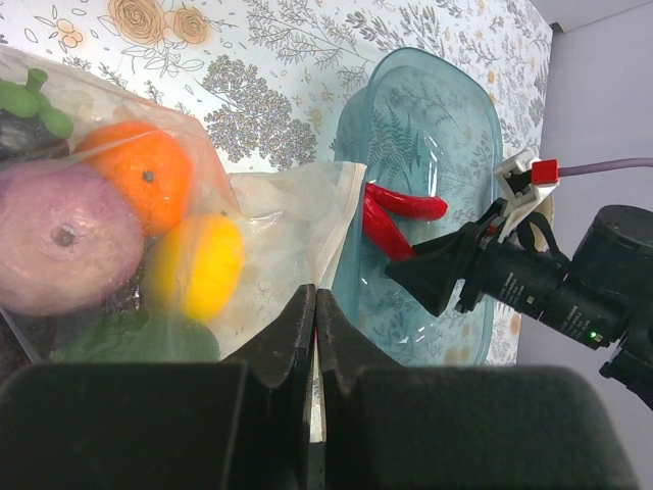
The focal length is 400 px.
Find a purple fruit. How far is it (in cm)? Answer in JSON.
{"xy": [61, 240], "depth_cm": 19.6}
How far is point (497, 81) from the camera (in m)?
0.644
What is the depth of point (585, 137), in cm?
75.3
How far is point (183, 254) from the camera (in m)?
0.261
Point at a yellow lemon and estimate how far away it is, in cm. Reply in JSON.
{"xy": [199, 265], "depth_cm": 26.8}
